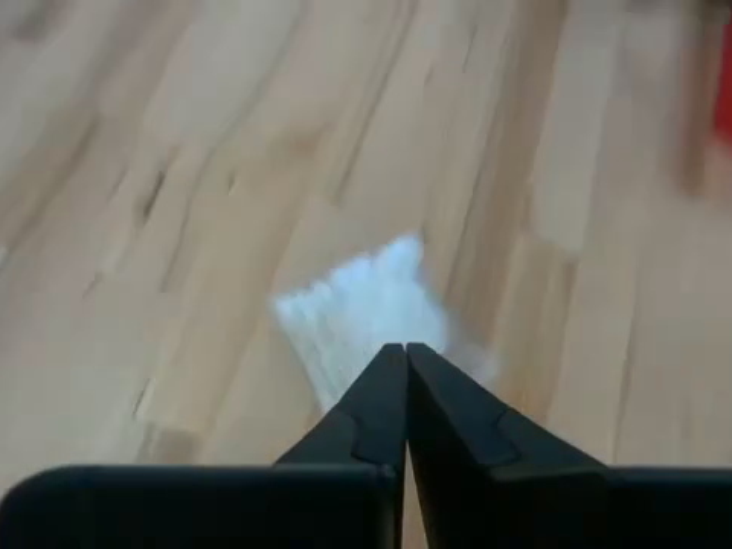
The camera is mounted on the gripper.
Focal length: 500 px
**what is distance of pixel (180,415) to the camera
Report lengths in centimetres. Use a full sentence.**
From the viewpoint of this photo, pixel (180,415) is 24.9 centimetres away.

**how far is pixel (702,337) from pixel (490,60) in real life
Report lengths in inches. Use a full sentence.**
Pixel (490,60) and pixel (702,337) are 9.5 inches apart.

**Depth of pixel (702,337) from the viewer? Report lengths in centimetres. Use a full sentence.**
Looking through the camera, pixel (702,337) is about 32.7 centimetres away.

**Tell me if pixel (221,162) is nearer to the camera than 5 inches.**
No

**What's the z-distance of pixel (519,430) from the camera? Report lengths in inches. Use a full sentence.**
The depth of pixel (519,430) is 2.6 inches.

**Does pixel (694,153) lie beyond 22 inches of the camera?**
No

